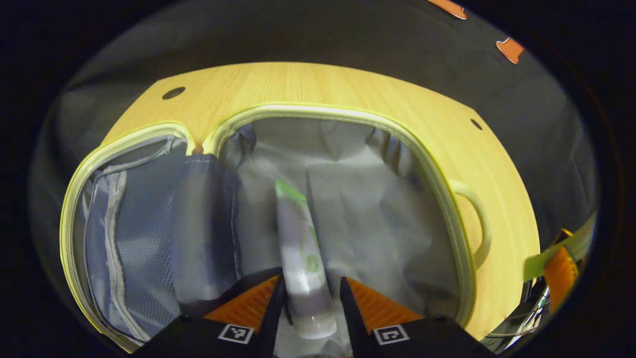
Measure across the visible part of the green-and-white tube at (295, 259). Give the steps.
Real span ≈ 3.1 cm
Endpoints: (281, 262), (321, 255)
Span in the image = √((321 - 281)² + (262 - 255)²) = 41 px
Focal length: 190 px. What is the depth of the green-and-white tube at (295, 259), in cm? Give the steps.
Depth = focal length × real span / span in the image = 190 × 3.1 / 41 = 14.4 cm
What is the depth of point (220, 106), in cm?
24.7
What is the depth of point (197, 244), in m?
0.098
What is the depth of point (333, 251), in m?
0.171
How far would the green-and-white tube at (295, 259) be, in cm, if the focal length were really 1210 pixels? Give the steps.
Depth = focal length × real span / span in the image = 1210 × 3.1 / 41 = 91.5 cm
